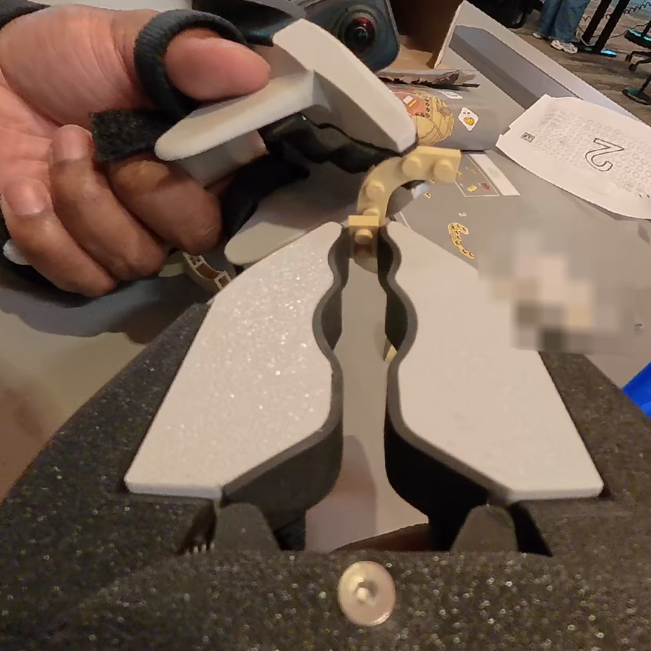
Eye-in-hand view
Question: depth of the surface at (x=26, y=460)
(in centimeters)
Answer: Looks like 17.4 cm.

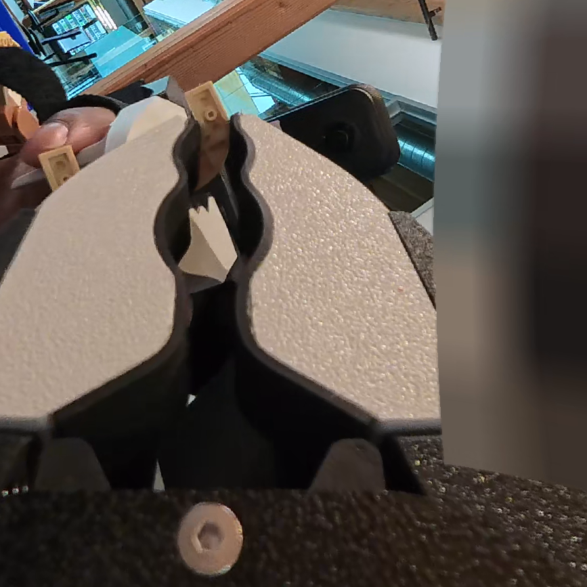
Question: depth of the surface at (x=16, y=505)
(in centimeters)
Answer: Looks like 5.4 cm.

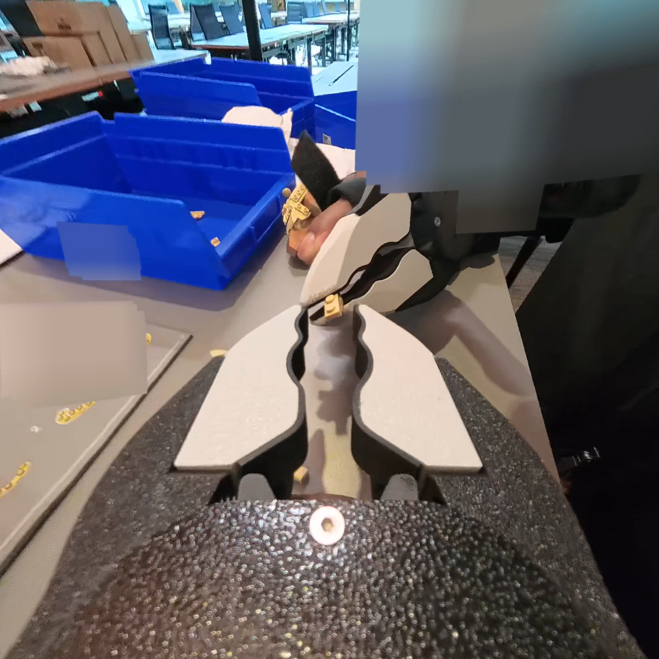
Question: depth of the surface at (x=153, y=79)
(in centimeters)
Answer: Looks like 53.1 cm.

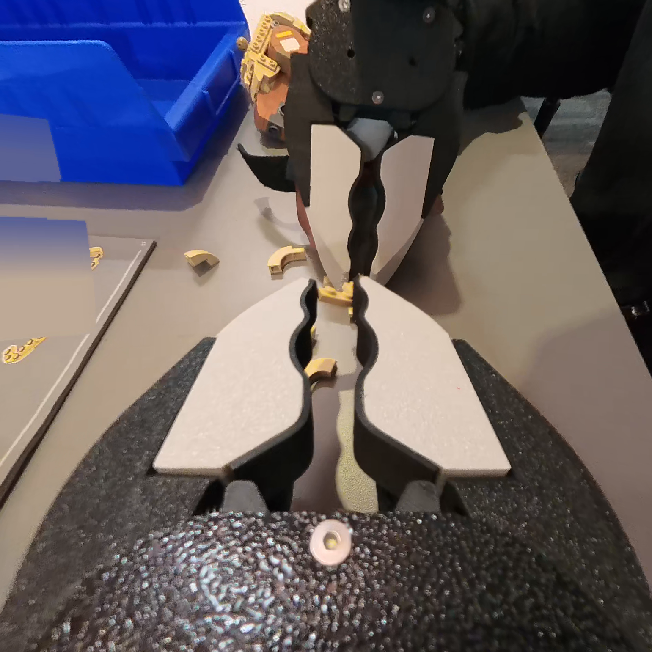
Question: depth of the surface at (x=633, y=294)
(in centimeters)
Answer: Looks like 19.7 cm.

